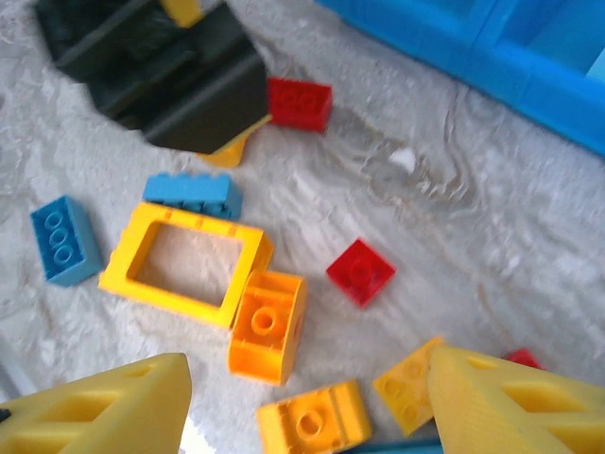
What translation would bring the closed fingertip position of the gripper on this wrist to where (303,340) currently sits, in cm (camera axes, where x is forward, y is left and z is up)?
(14.5, 0.1, -3.8)

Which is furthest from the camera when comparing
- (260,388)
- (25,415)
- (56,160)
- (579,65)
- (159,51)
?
(56,160)

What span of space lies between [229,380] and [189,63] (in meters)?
0.187

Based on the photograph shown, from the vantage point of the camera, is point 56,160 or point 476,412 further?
point 56,160

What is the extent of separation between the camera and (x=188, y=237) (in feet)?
0.916

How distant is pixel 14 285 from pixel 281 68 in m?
0.283

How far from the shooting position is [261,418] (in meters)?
0.211

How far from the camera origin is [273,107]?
0.956ft

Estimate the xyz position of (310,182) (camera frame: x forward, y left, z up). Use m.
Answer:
(0.284, -0.005, 0.035)

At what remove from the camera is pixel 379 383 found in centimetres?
20.7

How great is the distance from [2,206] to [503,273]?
0.401 metres

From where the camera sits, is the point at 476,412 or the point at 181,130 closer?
the point at 476,412

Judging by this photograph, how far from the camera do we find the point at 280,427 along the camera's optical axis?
0.200m

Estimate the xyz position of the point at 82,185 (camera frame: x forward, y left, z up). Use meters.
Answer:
(0.313, 0.189, 0.035)

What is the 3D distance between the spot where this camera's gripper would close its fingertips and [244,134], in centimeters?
12.2

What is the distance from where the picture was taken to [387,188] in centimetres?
27.3

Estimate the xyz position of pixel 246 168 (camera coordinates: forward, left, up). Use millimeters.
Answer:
(296, 46, 47)

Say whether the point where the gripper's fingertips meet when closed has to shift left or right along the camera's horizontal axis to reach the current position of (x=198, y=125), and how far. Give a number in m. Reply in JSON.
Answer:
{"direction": "left", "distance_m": 0.046}

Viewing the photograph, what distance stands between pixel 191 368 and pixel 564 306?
0.239m

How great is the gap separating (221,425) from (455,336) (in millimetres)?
154

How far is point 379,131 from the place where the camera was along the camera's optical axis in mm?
293

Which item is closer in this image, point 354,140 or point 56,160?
point 354,140

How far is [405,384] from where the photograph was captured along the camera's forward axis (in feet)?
0.669

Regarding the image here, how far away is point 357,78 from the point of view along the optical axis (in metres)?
0.317

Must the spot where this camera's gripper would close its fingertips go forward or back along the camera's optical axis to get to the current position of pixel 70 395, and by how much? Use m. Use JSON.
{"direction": "back", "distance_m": 0.023}

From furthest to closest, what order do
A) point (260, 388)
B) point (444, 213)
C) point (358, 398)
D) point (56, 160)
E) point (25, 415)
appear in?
point (56, 160) → point (444, 213) → point (260, 388) → point (358, 398) → point (25, 415)

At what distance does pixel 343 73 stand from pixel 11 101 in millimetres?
330
